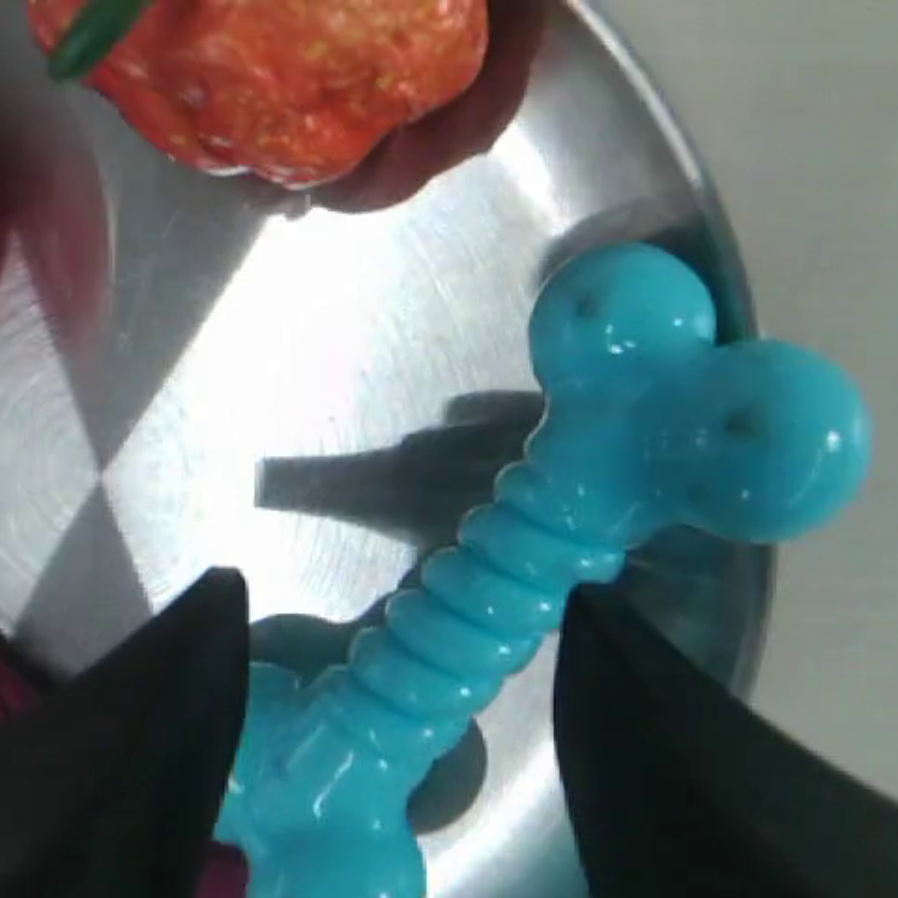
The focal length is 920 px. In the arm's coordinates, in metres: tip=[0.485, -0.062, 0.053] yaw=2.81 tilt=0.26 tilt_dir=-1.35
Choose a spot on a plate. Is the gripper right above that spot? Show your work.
Plate: pixel (221, 375)
Going straight down, the gripper lands at: (418, 587)
Error right in the image ≈ -0.045 m
Error up in the image ≈ 0.031 m
Image right, in the arm's axes = (cos(yaw), sin(yaw)) = (cos(2.81), sin(2.81)) = (-0.946, 0.326)
Image up, in the arm's axes = (-sin(yaw), cos(yaw)) = (-0.326, -0.946)
Move = error right × image right + error up × image up = -0.045 × (-0.946, 0.326) + 0.031 × (-0.326, -0.946) = (0.032, -0.044) m
New position = tip + move = (0.485, -0.062) + (0.032, -0.044) = (0.517, -0.106) m
Distance to move = √(0.032² + (-0.044)²) = 0.054 m
Lined up (within 0.02 m)? 0.054 ≥ 0.02, so no
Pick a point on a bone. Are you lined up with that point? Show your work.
Bone: pixel (537, 543)
Going straight down, the gripper lands at: (418, 587)
Error right in the image ≈ 0.019 m
Error up in the image ≈ 0.010 m
Image right, in the arm's axes = (cos(yaw), sin(yaw)) = (cos(2.81), sin(2.81)) = (-0.946, 0.326)
Image up, in the arm's axes = (-sin(yaw), cos(yaw)) = (-0.326, -0.946)
Move = error right × image right + error up × image up = 0.019 × (-0.946, 0.326) + 0.010 × (-0.326, -0.946) = (-0.021, -0.003) m
New position = tip + move = (0.485, -0.062) + (-0.021, -0.003) = (0.464, -0.065) m
Distance to move = √((-0.021)² + (-0.003)²) = 0.021 m
Lined up (within 0.02 m)? 0.021 ≥ 0.02, so no
